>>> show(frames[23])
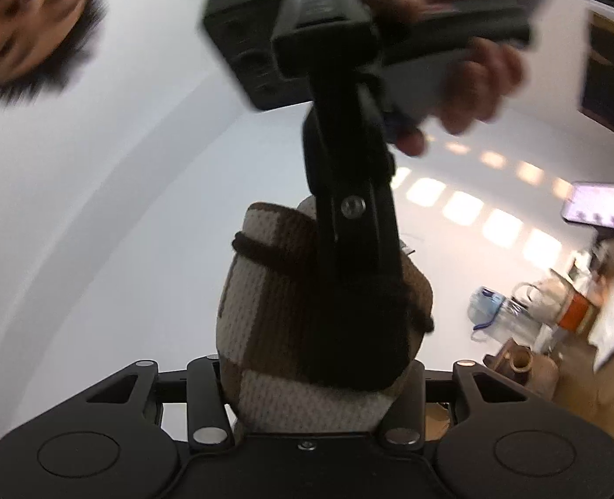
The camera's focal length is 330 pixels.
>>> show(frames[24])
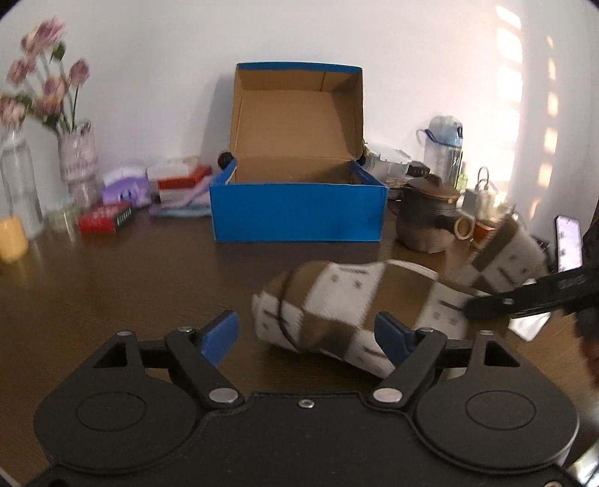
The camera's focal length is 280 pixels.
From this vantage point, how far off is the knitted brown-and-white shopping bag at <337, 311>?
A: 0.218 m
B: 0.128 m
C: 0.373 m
A
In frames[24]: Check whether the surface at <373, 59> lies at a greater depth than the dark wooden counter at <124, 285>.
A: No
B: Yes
B
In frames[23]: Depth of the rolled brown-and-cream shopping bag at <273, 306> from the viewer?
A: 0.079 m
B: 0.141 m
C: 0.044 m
A
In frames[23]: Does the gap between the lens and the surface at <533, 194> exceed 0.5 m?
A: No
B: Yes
B
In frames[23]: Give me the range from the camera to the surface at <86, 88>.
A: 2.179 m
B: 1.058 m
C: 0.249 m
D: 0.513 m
B
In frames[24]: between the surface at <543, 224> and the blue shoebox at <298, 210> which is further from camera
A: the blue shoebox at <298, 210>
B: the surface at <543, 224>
B
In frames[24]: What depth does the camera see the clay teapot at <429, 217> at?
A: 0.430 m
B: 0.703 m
A
